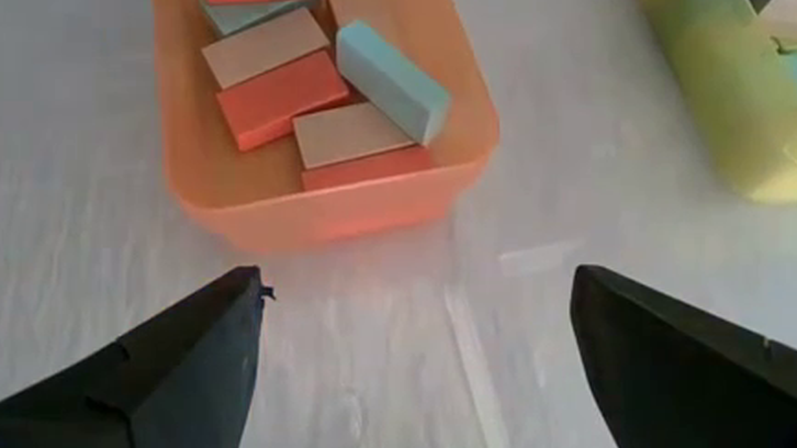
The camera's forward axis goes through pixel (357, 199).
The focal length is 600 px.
In centimeters, what are the coordinates of the blocks in a camera-aligned frame (x right, y down, z forward) whose origin is the gripper's fingertip point? Answer: (-3.7, -7.8, 18.6)
